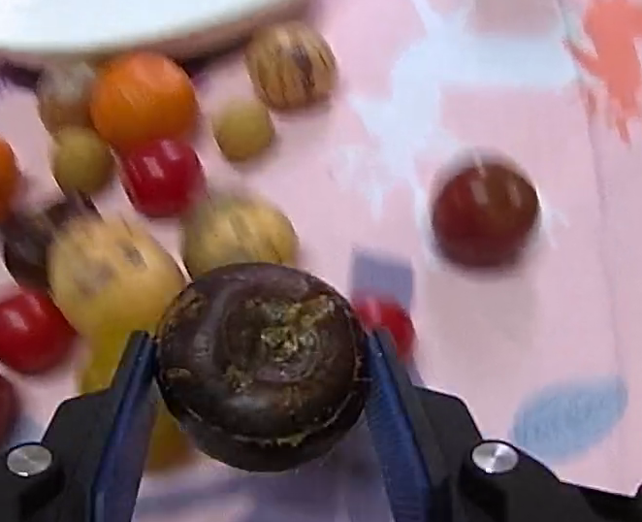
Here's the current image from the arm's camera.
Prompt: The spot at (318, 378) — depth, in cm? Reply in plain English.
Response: Measured from the camera, the spot at (318, 378) is 10.9 centimeters away.

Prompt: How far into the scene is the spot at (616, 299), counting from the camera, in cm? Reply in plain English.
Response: From the viewpoint of this photo, the spot at (616, 299) is 20.7 centimeters away.

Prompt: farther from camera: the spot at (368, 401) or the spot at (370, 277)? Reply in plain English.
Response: Looking at the spot at (368, 401) and the spot at (370, 277), the one further back is the spot at (370, 277).

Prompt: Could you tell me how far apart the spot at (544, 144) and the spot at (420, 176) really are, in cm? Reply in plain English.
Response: A straight line from the spot at (544, 144) to the spot at (420, 176) would be 6.4 centimeters long.

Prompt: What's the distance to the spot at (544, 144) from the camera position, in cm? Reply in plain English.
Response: From the lens, the spot at (544, 144) is about 25.8 centimeters away.

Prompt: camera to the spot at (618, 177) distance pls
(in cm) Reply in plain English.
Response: From the viewpoint of this photo, the spot at (618, 177) is 24.4 centimeters away.

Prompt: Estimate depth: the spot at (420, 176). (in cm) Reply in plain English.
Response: The distance from the camera to the spot at (420, 176) is 25.1 centimeters.

